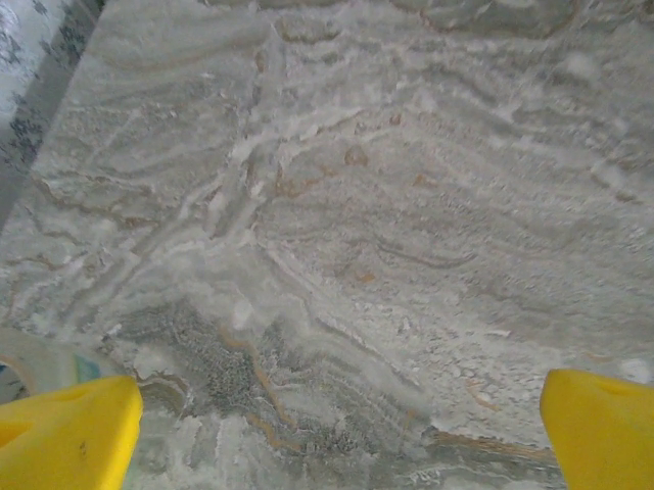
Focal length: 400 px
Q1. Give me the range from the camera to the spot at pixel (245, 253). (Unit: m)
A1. 0.220 m

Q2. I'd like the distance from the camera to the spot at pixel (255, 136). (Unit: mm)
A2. 255 mm

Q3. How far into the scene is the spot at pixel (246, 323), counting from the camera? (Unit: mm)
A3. 203 mm

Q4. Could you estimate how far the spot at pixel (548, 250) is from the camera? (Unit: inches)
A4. 7.5 in

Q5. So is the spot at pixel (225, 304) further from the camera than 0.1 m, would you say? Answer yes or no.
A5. Yes

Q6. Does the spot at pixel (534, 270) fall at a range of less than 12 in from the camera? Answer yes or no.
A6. Yes

